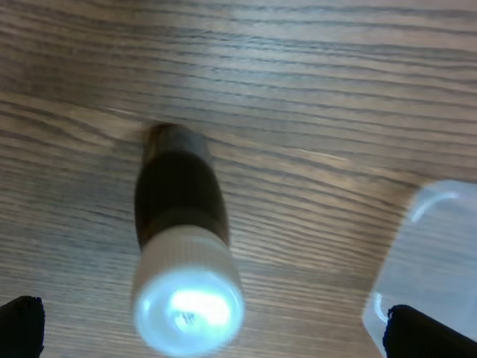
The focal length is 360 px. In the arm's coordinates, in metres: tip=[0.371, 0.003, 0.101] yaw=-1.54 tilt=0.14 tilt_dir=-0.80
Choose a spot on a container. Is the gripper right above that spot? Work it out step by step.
Container: pixel (473, 267)
Where the gripper would land: (210, 318)
Error right in the image ≈ 0.188 m
Error up in the image ≈ -0.065 m, ignoring height (the point only appears above the landing spot because of the viewpoint)
Image right, in the arm's axes = (cos(yaw), sin(yaw)) = (cos(-1.54), sin(-1.54)) = (0.031, -1.000)
Image up, in the arm's axes = (-sin(yaw), cos(yaw)) = (1.000, 0.031)
Move = error right * image right + error up * image up = 0.188 * (0.031, -1.000) + (-0.065) * (1.000, 0.031) = (-0.059, -0.190) m
New position = tip + move = (0.371, 0.003) + (-0.059, -0.190) = (0.312, -0.187) m
Distance to move = sqrt((-0.059)^2 + (-0.190)^2) = 0.199 m
Lined up (within 0.02 m)? 0.199 >= 0.02, so no
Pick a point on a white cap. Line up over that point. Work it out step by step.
White cap: pixel (188, 296)
Where the gripper would land: (210, 318)
Error right in the image ≈ -0.006 m
Error up in the image ≈ 0.010 m
Image right, in the arm's axes = (cos(yaw), sin(yaw)) = (cos(-1.54), sin(-1.54)) = (0.031, -1.000)
Image up, in the arm's axes = (-sin(yaw), cos(yaw)) = (1.000, 0.031)
Move = error right * image right + error up * image up = -0.006 * (0.031, -1.000) + 0.010 * (1.000, 0.031) = (0.010, 0.006) m
New position = tip + move = (0.371, 0.003) + (0.010, 0.006) = (0.381, 0.009) m
Distance to move = sqrt(0.010^2 + 0.006^2) = 0.012 m
Lined up before the move (within 0.02 m)? 0.012 < 0.02, so yes
